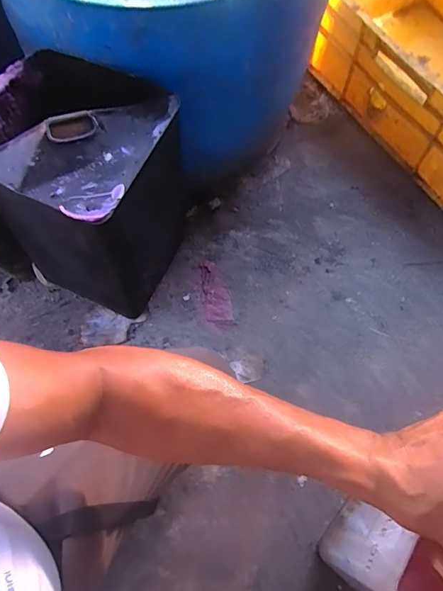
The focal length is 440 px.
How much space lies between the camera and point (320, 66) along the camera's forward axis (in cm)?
108.4

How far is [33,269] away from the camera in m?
0.87

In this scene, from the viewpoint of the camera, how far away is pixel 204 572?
67.2 centimetres

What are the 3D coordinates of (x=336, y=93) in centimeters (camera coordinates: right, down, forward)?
(26.6, -47.0, 108.8)

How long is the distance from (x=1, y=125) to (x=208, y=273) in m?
0.45

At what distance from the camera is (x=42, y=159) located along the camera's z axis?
566mm

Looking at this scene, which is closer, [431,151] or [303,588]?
[303,588]

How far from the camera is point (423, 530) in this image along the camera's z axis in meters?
0.31

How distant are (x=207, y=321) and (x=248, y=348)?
0.325ft

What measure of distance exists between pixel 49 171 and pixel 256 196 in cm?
52.4

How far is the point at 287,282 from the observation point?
0.91 metres

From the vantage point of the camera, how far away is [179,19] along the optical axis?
584 mm

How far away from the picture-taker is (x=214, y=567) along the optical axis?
0.68 m

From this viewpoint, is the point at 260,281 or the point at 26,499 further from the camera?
the point at 260,281

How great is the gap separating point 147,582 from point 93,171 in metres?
0.64

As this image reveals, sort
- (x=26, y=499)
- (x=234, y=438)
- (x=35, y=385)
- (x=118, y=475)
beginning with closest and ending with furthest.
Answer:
(x=35, y=385) < (x=234, y=438) < (x=26, y=499) < (x=118, y=475)

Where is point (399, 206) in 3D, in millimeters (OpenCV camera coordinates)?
(374, -184, 969)

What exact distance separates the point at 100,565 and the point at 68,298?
22.09 inches

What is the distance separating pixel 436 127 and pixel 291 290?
1.320 ft

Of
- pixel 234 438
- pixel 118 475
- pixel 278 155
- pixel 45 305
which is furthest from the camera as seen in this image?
pixel 278 155

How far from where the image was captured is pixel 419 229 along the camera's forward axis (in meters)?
0.95

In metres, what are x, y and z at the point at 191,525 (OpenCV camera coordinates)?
(-0.052, 0.392, 0.710)
